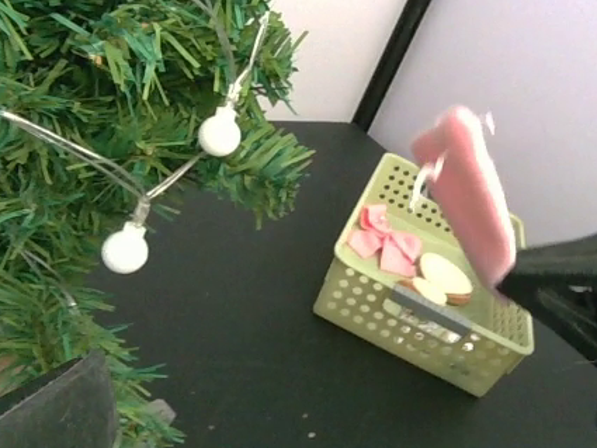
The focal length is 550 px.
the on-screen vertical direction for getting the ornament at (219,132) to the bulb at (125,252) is down
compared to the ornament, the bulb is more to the left in this shot.
